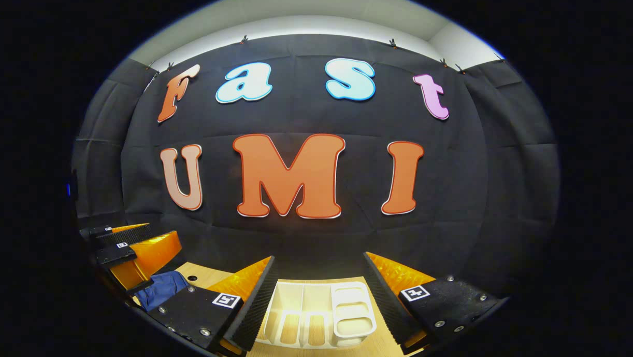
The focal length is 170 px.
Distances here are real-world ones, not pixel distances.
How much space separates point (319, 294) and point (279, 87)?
0.76 meters

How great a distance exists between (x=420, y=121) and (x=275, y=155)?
0.55 metres

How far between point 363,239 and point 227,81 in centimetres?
87.2

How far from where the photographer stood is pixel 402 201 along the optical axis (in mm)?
540

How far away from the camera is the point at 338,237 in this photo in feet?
1.86

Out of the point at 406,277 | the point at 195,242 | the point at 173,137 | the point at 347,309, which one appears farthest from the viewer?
the point at 195,242

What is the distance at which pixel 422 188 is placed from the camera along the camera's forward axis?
540mm

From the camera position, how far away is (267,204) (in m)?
0.53

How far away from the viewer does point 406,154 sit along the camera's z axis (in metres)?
0.52

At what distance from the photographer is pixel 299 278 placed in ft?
1.99

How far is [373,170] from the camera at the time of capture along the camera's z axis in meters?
0.52

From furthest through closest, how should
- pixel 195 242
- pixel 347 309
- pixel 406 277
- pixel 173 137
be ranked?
pixel 195 242
pixel 173 137
pixel 347 309
pixel 406 277

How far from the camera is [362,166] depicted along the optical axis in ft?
1.71

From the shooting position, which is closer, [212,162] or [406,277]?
[406,277]

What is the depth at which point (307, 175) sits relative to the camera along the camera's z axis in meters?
0.51

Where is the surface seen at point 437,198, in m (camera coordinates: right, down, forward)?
(0.498, 0.086, 0.550)

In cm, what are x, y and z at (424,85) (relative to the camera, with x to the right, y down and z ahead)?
(47.4, -46.8, 50.3)

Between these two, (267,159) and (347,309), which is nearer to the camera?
(347,309)

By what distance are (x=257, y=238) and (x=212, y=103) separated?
60.8 centimetres

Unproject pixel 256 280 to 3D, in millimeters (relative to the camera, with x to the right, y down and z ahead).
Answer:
(-43, 82, 92)

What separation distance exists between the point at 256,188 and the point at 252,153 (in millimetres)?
127

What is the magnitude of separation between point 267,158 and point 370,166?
1.072ft
